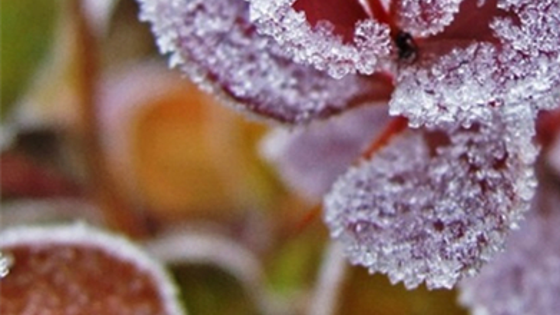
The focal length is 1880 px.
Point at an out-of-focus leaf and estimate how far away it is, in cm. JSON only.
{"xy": [181, 146], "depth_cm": 13.5}
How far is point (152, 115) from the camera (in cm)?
13.4
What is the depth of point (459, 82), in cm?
7.4
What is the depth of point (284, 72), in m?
0.082
